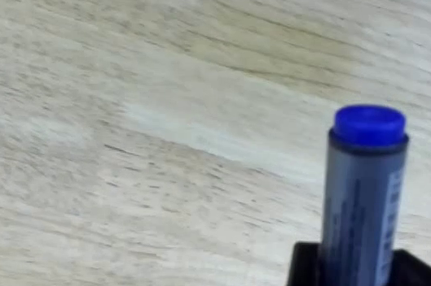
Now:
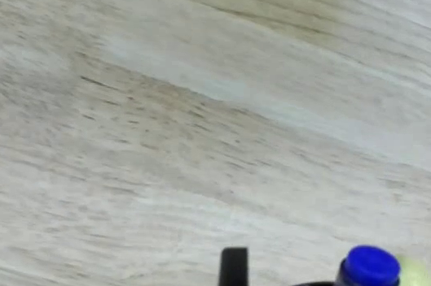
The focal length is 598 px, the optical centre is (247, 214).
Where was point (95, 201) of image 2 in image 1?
[121, 266]
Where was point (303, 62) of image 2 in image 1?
[315, 117]
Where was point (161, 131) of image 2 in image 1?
[181, 194]
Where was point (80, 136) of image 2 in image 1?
[105, 204]
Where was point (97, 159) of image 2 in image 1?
[122, 225]
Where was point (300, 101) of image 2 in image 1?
[312, 157]
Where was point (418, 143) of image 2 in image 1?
[427, 193]
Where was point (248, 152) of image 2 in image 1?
[264, 210]
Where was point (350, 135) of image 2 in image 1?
hidden
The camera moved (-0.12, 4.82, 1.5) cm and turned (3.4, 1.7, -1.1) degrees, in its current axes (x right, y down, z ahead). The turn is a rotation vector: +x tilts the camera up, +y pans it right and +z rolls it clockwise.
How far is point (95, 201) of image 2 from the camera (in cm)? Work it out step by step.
Match in image 1: (121, 266)
Lens distortion: small
Without the rotation = (121, 266) rotated by (-3.4, -1.7, 1.1) degrees = (100, 300)
Parallax in y = 300 − 201 = 99 px
Pixels from centre = 300 − 214 = 86 px
Depth = (focal length × move down − pixels from centre × move ahead) ÷ parallax = (598 × 4.82 − 86 × 1.5) ÷ 99 = (2882.36 − 129) ÷ 99 = 2753.36 ÷ 99 = 27.8 cm
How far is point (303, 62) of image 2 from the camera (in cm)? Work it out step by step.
Match in image 1: (315, 117)
Lens distortion: small
Without the rotation = (315, 117) rotated by (-3.4, -1.7, 1.1) degrees = (298, 154)
Parallax in y = 154 − 62 = 92 px
Pixels from centre = 154 − 214 = -60 px
Depth = (focal length × move down − pixels from centre × move ahead) ÷ parallax = (598 × 4.82 − (-60) × 1.5) ÷ 92 = (2882.36 − (-90)) ÷ 92 = 2972.36 ÷ 92 = 32.3 cm
